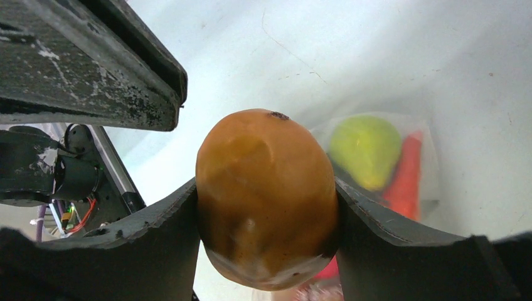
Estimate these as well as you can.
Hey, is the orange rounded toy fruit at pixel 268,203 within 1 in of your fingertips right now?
No
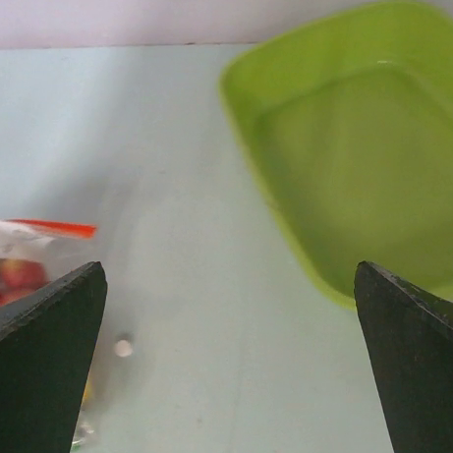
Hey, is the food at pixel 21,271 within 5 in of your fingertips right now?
No
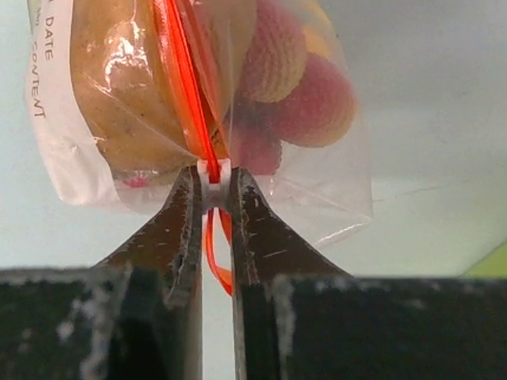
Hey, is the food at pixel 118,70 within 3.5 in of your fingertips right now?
Yes
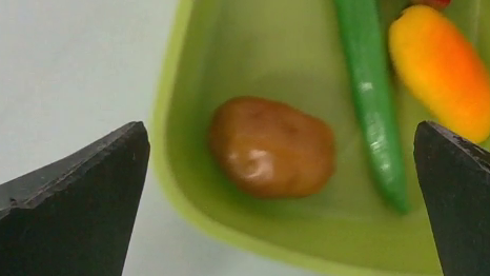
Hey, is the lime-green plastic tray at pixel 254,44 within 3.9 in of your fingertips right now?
No
